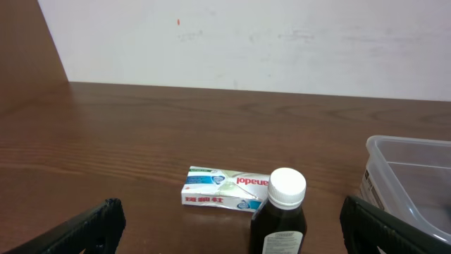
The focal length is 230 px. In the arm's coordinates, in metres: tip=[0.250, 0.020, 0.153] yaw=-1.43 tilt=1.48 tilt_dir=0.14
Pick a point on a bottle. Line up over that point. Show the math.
Bottle: pixel (277, 222)
Where the gripper would land: below the picture
Error right in the picture ≈ 0.046 m
Error up in the picture ≈ 0.059 m
Picture right, in the arm's axes = (cos(yaw), sin(yaw)) = (cos(-1.43), sin(-1.43)) = (0.140, -0.990)
Picture up, in the arm's axes = (-sin(yaw), cos(yaw)) = (0.990, 0.140)
Move = error right × picture right + error up × picture up = 0.046 × (0.140, -0.990) + 0.059 × (0.990, 0.140) = (0.065, -0.037) m
Target = tip + move = (0.250, 0.020) + (0.065, -0.037) = (0.315, -0.017) m
Distance to move = √(0.065² + (-0.037)²) = 0.075 m
Lined up before moving (within 0.02 m)? 0.075 ≥ 0.02, so no
